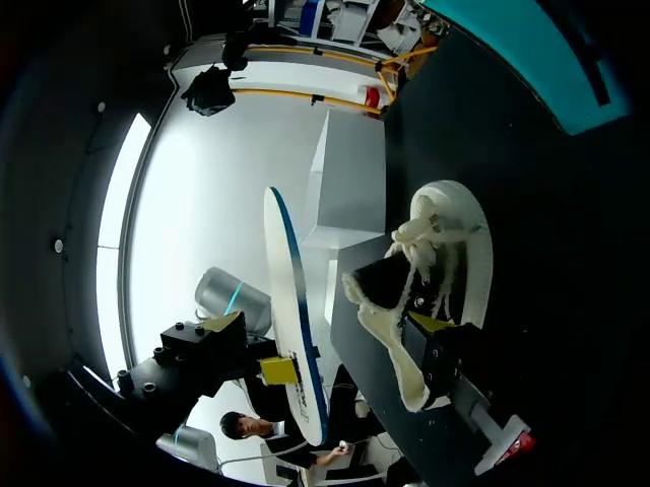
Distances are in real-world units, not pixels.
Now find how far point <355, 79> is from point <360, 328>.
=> It comes to 2.27 m.
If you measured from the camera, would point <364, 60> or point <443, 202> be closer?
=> Going with point <443, 202>.
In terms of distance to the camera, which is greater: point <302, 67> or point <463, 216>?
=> I think point <302, 67>.
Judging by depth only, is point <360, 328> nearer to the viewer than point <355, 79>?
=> yes
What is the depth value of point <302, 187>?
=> Point <302, 187> sits about 1.75 m away.
